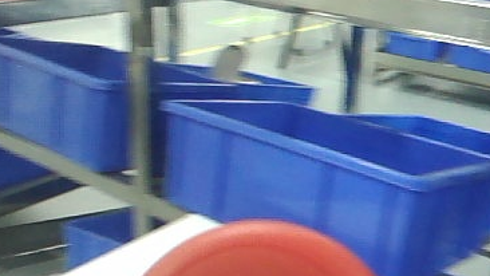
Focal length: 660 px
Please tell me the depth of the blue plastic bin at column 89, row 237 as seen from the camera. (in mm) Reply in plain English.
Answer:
Estimated at 1517 mm.
